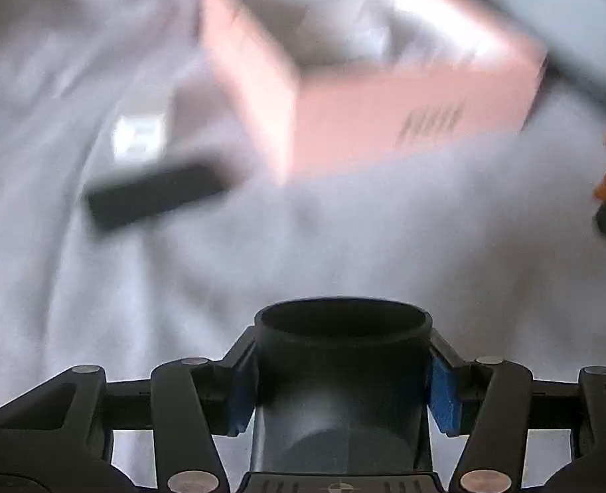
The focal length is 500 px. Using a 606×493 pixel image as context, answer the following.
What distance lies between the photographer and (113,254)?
24.6 centimetres

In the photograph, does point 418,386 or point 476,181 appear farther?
point 476,181

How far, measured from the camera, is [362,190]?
294mm

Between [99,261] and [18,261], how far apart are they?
0.157 ft

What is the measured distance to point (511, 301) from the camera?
240 mm

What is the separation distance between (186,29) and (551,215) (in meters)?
0.324

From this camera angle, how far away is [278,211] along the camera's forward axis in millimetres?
277

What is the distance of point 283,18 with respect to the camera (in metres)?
0.409

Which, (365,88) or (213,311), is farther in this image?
(365,88)

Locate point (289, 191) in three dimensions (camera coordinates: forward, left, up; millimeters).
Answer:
(290, 8, 32)

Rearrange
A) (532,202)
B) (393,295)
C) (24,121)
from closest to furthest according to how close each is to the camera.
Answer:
(393,295) → (532,202) → (24,121)

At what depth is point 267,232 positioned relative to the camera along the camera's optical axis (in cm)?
26.6

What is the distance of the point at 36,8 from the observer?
30.4 centimetres

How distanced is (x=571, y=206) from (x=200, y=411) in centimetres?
29.3

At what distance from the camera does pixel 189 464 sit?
68 millimetres

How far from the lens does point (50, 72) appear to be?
32.6 centimetres

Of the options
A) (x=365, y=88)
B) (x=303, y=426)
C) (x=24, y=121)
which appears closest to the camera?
(x=303, y=426)

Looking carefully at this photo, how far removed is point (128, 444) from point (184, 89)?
0.263m

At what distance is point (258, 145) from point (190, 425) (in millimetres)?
256

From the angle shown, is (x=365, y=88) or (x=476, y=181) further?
(x=476, y=181)

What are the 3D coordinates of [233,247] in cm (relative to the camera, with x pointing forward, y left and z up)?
(25.7, 3.6, -0.1)

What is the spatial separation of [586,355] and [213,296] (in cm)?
18.6

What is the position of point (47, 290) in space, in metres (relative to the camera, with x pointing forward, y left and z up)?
(0.227, 0.129, -0.023)
